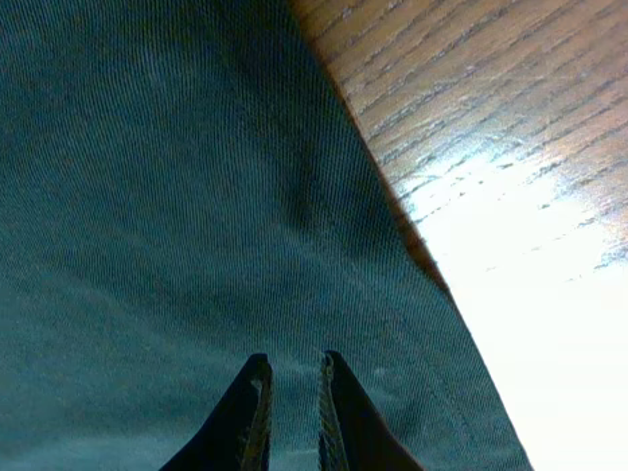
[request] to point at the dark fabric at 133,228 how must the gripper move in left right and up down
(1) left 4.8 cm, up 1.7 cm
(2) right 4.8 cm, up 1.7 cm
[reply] 1
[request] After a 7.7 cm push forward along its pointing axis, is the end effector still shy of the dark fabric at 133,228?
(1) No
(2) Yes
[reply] 1
